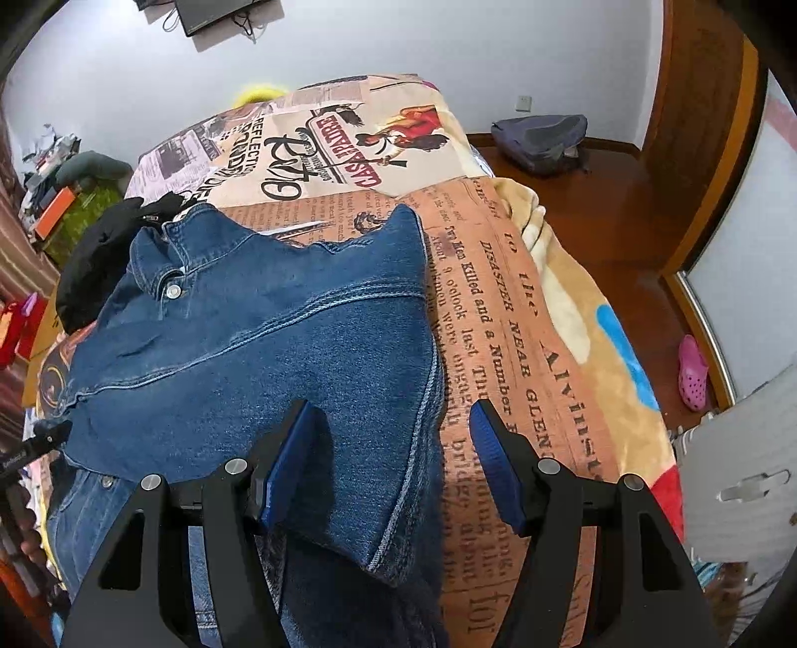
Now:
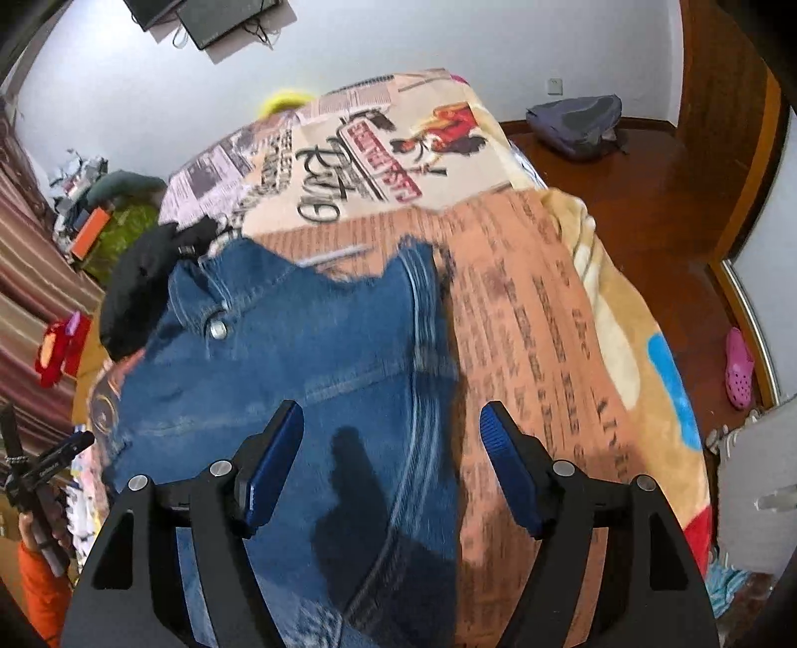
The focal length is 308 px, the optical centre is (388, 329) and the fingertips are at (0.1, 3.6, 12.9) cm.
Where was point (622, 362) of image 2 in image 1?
[571, 324]
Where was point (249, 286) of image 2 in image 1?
[208, 250]
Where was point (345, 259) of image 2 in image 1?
[302, 232]
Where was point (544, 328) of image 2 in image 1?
[491, 283]
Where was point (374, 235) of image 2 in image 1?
[332, 212]
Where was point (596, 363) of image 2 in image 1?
[543, 320]
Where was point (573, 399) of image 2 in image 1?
[522, 344]
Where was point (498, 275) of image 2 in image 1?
[448, 238]
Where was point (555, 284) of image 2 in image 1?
[502, 250]
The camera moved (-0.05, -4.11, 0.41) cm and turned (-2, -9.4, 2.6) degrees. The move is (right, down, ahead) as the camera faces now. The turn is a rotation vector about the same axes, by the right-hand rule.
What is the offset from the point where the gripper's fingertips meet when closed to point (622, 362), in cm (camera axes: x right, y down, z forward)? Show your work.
Same point in image 1: (571, 324)
Lens distortion: too large to triangulate
Depth ≈ 17.3 cm
Right of the camera ≈ 16.9 cm
Down from the camera ≈ 2.4 cm
Offset = (right, down, depth) - fingertips = (16.9, 2.4, 17.3) - (0.1, 3.6, 12.9) = (16.8, -1.2, 4.4) cm
Between the fingers? no
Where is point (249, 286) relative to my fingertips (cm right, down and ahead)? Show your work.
Same point in image 1: (208, 250)
Lens distortion: too large to triangulate
Depth ≈ 30.1 cm
Right of the camera ≈ -14.8 cm
Down from the camera ≈ -4.6 cm
Offset = (right, down, depth) - fingertips = (-14.8, -4.6, 30.1) - (0.1, 3.6, 12.9) = (-14.9, -8.2, 17.2) cm
Between the fingers? no
